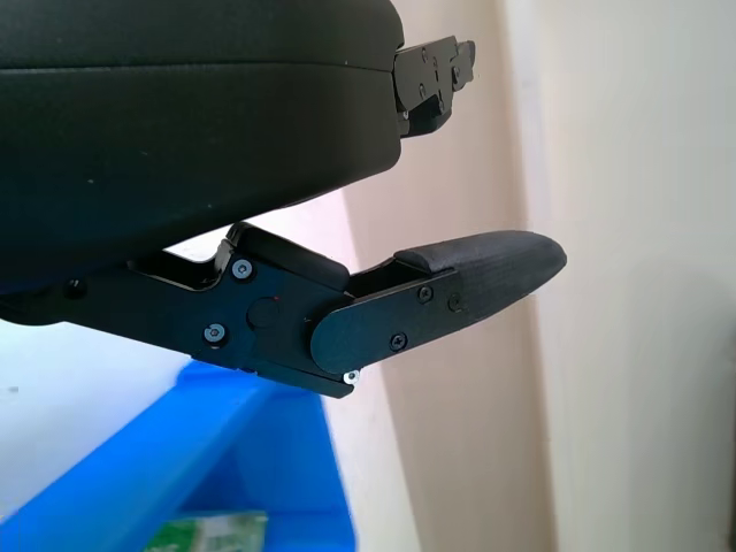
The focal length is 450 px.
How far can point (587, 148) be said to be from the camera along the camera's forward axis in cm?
55.1

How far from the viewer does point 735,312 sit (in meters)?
0.58

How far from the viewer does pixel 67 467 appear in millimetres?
193

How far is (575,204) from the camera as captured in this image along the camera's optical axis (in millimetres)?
576

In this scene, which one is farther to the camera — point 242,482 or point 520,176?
point 520,176

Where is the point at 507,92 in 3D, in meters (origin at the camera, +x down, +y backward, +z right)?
(-0.219, -0.548, 0.171)

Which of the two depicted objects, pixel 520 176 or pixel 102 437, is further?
pixel 520 176

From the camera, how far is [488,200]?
23.55 inches

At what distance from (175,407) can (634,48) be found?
583mm

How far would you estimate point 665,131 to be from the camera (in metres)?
0.53

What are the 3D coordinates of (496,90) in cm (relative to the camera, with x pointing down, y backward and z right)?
(-22.2, -54.9, 15.8)

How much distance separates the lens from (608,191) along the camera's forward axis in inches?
22.13

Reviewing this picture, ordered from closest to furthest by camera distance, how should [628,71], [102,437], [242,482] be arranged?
[102,437] → [242,482] → [628,71]

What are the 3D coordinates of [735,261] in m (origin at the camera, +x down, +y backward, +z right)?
(-0.013, -0.557, 0.459)

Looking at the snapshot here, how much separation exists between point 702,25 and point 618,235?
0.791 ft

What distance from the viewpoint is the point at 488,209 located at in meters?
0.60

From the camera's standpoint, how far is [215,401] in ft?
0.74

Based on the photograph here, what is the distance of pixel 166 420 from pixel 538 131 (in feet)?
1.71

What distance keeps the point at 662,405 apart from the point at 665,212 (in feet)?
0.94

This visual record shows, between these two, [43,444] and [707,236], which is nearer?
[43,444]

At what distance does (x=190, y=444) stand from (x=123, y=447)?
41 mm

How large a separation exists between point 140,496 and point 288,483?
0.17 meters

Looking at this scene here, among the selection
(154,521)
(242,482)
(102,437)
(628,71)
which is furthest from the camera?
(628,71)
